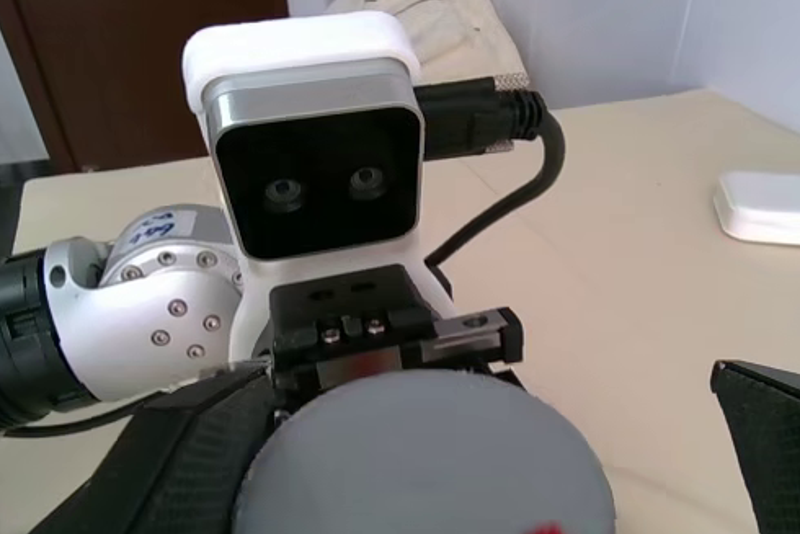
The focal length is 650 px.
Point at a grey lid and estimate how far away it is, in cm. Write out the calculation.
Position in the image: (404, 487)
Edge pixels: (234, 528), (613, 528)
Size in pixels = 613 - 234 = 379 px
Physical size ~ 4.6 cm
Depth = focal length * physical size / size in pixels = 650 * 4.6 / 379 = 7.9 cm
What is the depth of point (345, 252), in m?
0.15
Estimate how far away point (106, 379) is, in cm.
21.1
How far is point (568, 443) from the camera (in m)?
0.09
